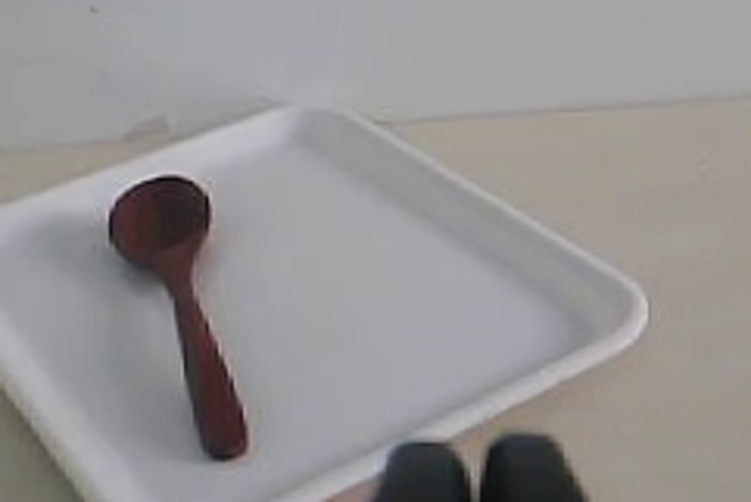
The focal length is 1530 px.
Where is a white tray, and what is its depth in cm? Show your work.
Location: (387, 304)
Opposite edges: (30, 417), (482, 191)
Size in the image = √((482 − 30)² + (417 − 191)²) = 505 px
Physical size ≈ 19.3 cm
Distance from the camera = focal length × physical size ÷ size in the image = 1530 × 19.3 ÷ 505 = 58.5 cm
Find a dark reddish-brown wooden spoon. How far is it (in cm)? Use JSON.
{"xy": [160, 219], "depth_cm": 60.9}
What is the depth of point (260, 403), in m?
0.509
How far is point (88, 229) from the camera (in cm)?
63.1
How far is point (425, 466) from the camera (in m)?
0.110
